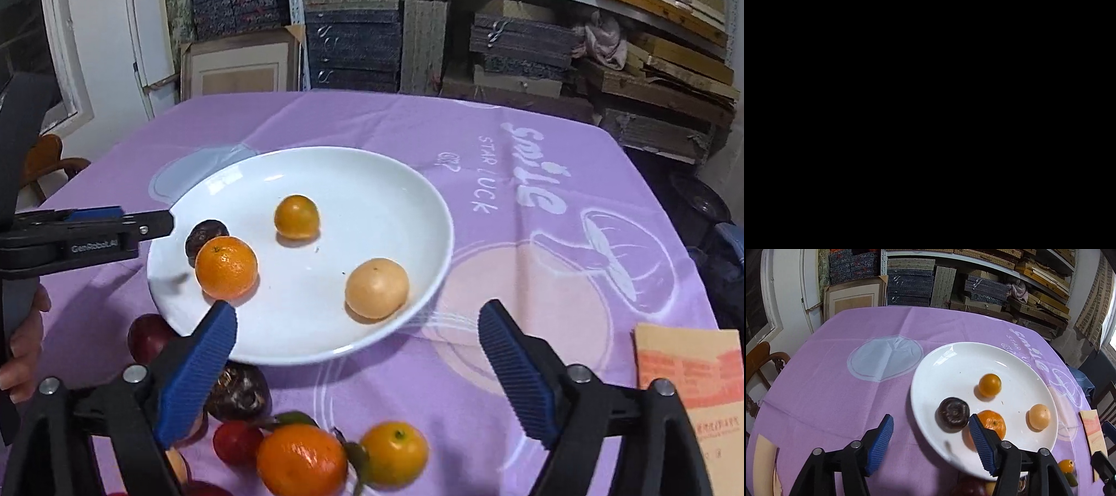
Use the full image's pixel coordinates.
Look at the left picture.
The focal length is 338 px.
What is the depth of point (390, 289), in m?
0.213
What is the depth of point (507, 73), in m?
1.079
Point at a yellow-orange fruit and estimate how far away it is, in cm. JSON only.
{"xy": [395, 453], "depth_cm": 13.0}
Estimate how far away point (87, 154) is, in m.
1.056
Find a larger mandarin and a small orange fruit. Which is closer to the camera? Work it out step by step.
Larger mandarin: at (301, 462), depth: about 12.3 cm
Small orange fruit: at (296, 218), depth: about 28.6 cm
Compare the depths: 12.3 < 28.6
Answer: larger mandarin
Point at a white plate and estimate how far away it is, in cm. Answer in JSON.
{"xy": [406, 206], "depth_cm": 30.9}
